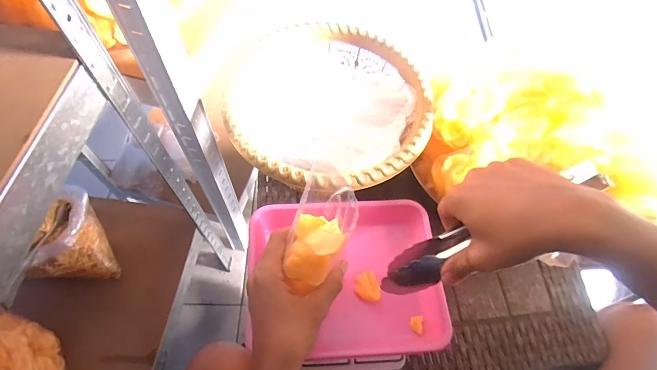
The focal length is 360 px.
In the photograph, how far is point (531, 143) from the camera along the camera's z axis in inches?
17.59

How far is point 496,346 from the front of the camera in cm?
45.7

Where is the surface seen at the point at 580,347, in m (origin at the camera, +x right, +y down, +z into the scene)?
(0.321, 0.207, 0.461)

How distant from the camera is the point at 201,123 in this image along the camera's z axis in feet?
1.686

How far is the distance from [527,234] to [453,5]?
1.492 metres

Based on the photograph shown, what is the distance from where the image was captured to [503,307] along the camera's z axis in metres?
0.479

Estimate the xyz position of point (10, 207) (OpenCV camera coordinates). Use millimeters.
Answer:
(-236, 17, 269)

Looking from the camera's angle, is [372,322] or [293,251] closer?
[293,251]

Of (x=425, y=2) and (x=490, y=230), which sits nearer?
(x=490, y=230)

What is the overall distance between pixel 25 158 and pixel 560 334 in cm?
60.2

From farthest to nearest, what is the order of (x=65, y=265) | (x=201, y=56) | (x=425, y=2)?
(x=425, y=2), (x=65, y=265), (x=201, y=56)

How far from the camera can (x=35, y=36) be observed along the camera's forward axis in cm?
32.3

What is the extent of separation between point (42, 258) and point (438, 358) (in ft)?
1.857

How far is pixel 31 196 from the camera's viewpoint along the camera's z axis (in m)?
0.287

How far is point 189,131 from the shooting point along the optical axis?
1.624 ft

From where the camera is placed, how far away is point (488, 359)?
0.450 meters

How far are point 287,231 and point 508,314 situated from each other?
32.6 cm

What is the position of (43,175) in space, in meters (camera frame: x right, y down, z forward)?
(-0.232, -0.008, 0.295)

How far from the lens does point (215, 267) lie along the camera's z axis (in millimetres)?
946

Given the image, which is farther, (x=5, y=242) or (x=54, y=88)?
(x=54, y=88)

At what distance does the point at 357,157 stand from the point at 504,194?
26.1 centimetres

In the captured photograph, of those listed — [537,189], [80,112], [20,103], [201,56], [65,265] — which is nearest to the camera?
[537,189]
